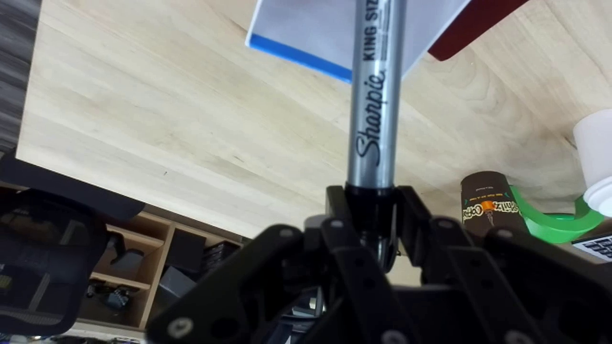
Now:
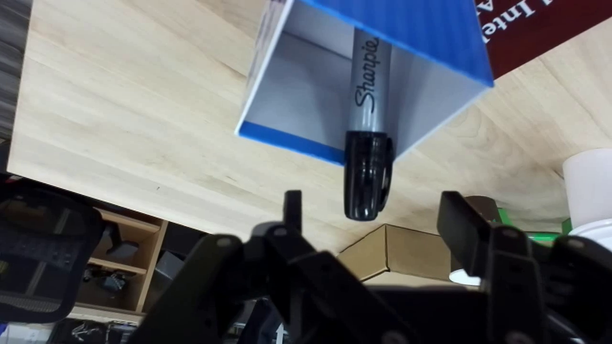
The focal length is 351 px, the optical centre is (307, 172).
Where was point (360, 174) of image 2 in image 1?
moved
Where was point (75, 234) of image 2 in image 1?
[79, 245]
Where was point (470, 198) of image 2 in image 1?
[479, 176]
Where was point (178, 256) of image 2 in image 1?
[182, 271]
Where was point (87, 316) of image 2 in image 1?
[89, 333]
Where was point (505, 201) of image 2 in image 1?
[516, 177]
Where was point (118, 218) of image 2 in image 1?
[123, 232]
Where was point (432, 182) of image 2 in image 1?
[441, 156]
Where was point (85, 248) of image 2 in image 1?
[89, 259]
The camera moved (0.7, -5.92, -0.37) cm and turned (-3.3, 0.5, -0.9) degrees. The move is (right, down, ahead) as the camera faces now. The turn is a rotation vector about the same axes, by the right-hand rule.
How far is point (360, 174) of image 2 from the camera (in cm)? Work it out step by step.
Same point in image 1: it moved, so can't triangulate
Depth ≈ 19.3 cm
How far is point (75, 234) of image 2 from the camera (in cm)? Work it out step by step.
Same point in image 1: (79, 245)
Lens distortion: small
Without the rotation = (79, 245) rotated by (3.3, -0.5, 0.9) degrees = (76, 221)
Parallax in y = 221 − 234 = -13 px
Pixels from centre = 221 − 172 = 49 px
Depth = (focal length × move down − pixels from centre × move ahead) / parallax = (351 × (-5.92) − 49 × (-0.37)) / (-13) = (-2077.92 − (-18.13)) / (-13) = -2059.79 / (-13) = 158.4 cm
